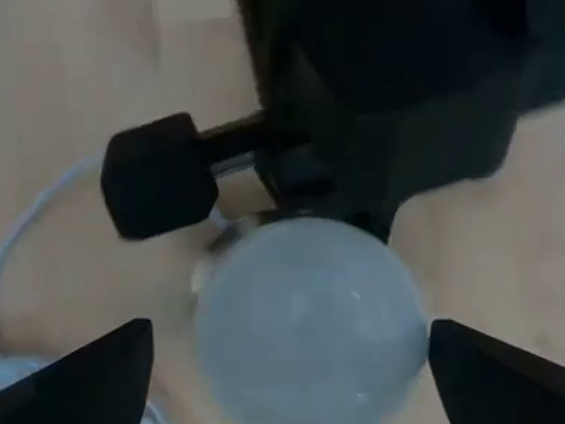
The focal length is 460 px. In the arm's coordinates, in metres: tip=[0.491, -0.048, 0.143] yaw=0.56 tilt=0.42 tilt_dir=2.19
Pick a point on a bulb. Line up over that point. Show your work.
Bulb: pixel (308, 330)
Spot straight below the gripper: (292, 332)
Gap right in the image ≈ 0.003 m
Gap up in the image ≈ 0.001 m
Image right, in the arm's axes = (cos(yaw), sin(yaw)) = (cos(0.56), sin(0.56)) = (0.847, 0.531)
Image up, in the arm's axes = (-sin(yaw), cos(yaw)) = (-0.531, 0.847)
Move = gap right × image right + gap up × image up = 0.003 × (0.847, 0.531) + 0.001 × (-0.531, 0.847) = (0.002, 0.002) m
New position = tip + move = (0.491, -0.048) + (0.002, 0.002) = (0.493, -0.046) m
Length of the move = √(0.002² + 0.002²) = 0.003 m
Lined up before moving (within 0.02 m)? 0.003 < 0.02, so yes
